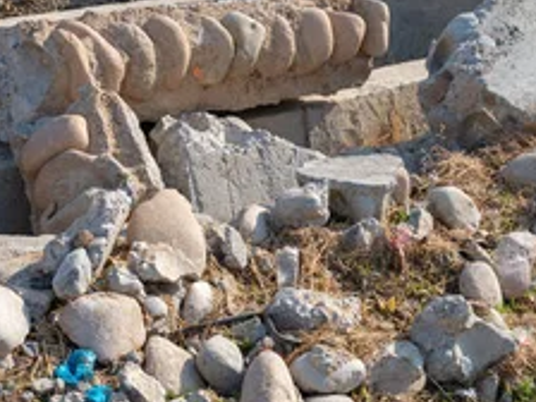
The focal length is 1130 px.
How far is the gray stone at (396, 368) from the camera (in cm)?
335.9
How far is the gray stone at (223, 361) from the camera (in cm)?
325.8
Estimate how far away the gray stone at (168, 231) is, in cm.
361.7
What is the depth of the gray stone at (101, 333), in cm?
317.8
